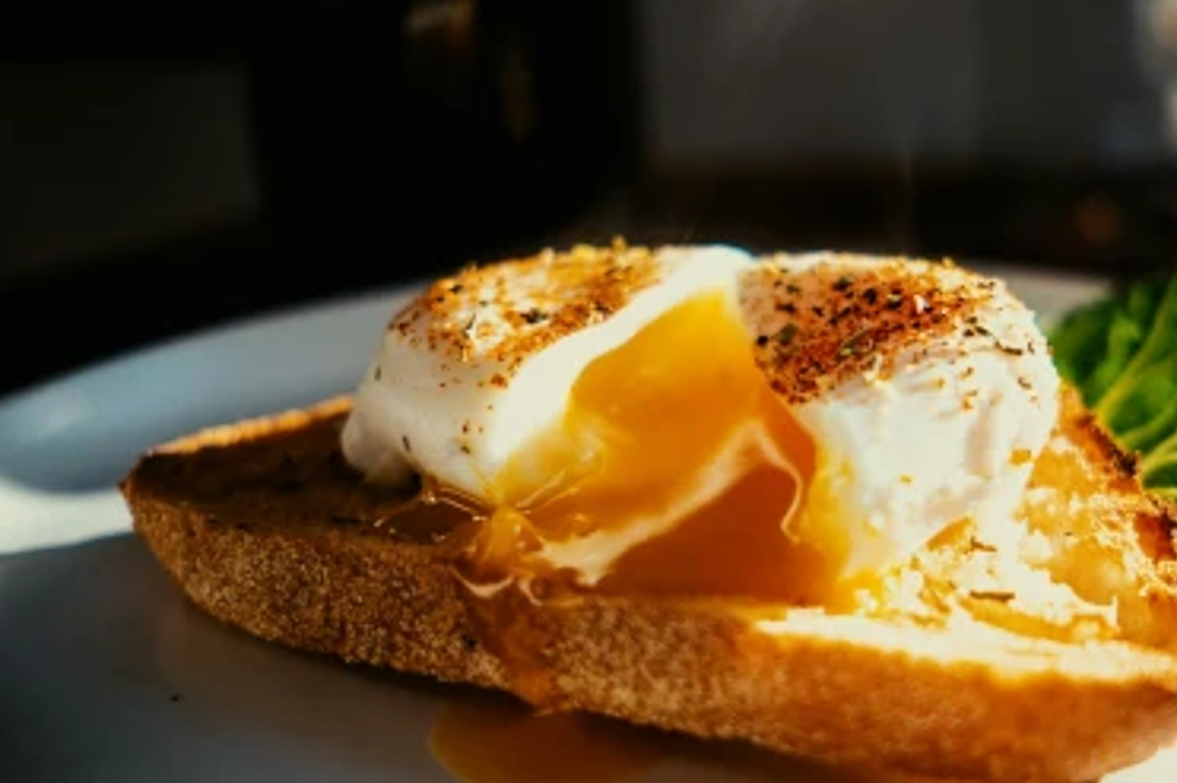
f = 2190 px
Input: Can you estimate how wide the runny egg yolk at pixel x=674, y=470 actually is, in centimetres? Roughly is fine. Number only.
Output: 4
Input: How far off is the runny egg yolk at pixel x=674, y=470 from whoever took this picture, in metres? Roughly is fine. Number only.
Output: 0.27
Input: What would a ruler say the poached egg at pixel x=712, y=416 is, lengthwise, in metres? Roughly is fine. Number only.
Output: 0.09
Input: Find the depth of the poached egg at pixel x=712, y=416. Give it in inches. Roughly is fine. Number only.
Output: 11
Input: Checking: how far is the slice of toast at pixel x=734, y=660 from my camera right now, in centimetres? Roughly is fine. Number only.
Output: 25
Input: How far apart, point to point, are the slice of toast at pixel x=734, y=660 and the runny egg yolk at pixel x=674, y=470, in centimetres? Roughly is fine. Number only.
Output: 3
